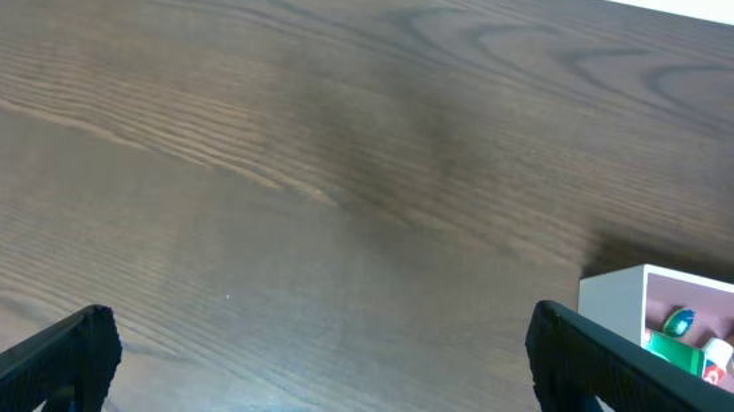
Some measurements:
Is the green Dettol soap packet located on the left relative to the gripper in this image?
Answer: nope
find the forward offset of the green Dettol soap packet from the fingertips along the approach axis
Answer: Depth-wise, along the approach, the green Dettol soap packet lies in front of the fingers by 7.4 in.
